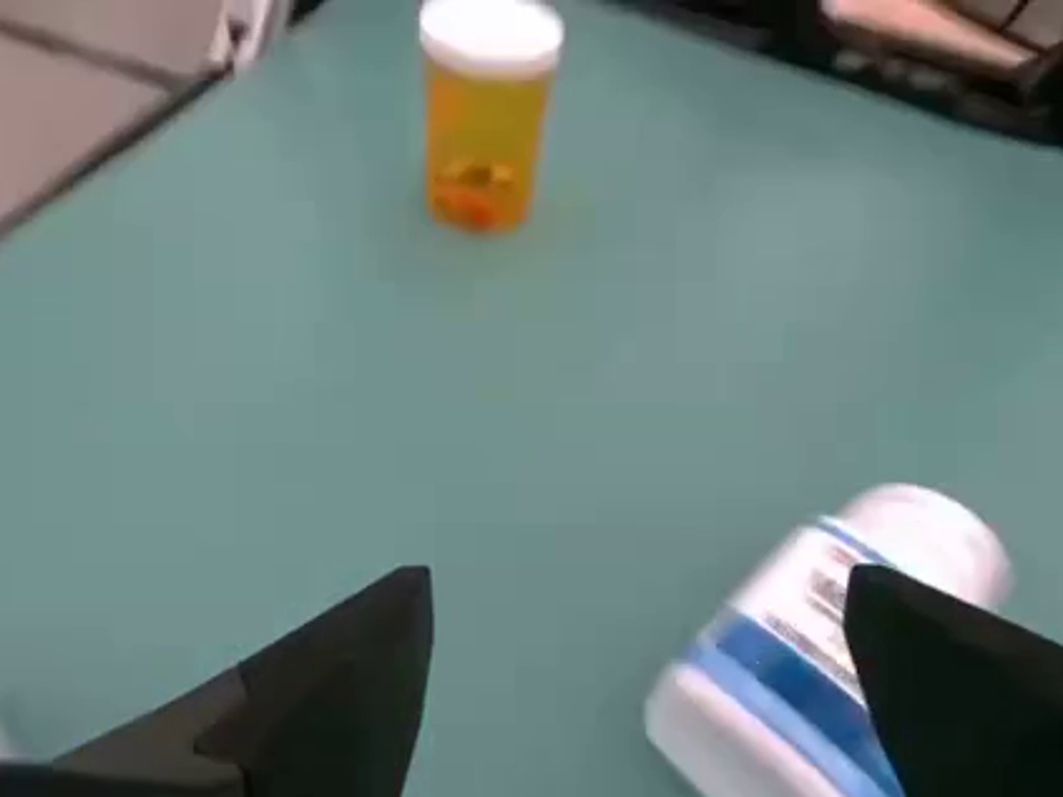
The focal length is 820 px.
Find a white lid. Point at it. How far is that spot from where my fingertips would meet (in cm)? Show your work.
Where the fingertips would meet: at (638, 595), depth ~ 10.9 cm
White lid: at (491, 51), depth ~ 24.8 cm
Ahead = object depth - fingertip depth = 24.8 - 10.9 = 13.9 cm
Right of the fingertips ~ -3.1 cm
Down from the fingertips ~ -14.3 cm
Straight-line distance = sqrt(ahead**2 + right**2 + down**2) = sqrt(13.9**2 + (-3.1)**2 + (-14.3)**2) = 20.2 cm
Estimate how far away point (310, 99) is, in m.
0.325
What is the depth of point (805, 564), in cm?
17.9
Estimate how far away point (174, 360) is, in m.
0.233
